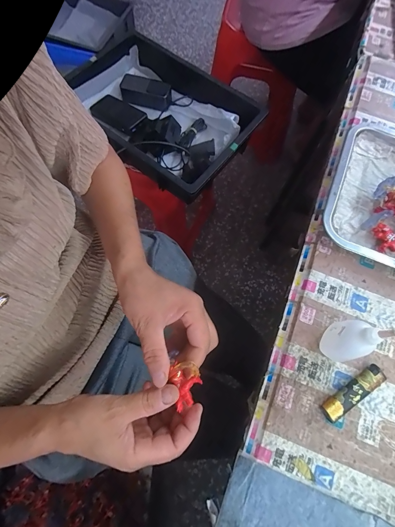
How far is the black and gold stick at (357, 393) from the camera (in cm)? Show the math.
Opposite edges: (324, 415), (380, 369)
Actual span: about 7.7 cm
Span in pixels = sqrt((380 - 324)^2 + (415 - 369)^2) = 72 px
Focal length: about 280 px
Distance from the camera = focal length * actual span / span in pixels = 280 * 7.7 / 72 = 29.9 cm
